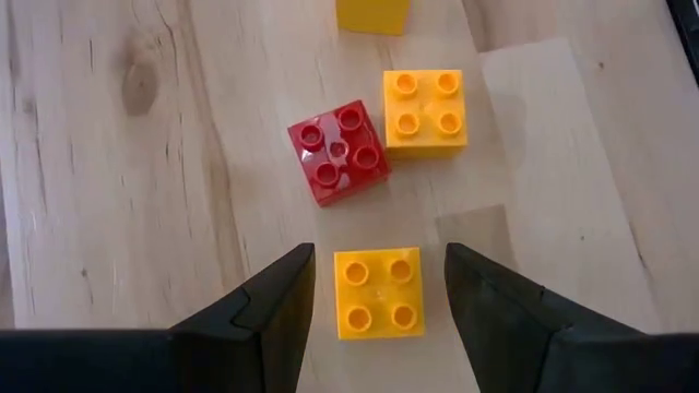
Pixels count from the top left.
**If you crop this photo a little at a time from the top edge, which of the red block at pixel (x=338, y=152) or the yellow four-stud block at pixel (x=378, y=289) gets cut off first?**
The red block.

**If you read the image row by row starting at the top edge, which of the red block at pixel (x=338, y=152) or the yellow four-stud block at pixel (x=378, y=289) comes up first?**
The red block.

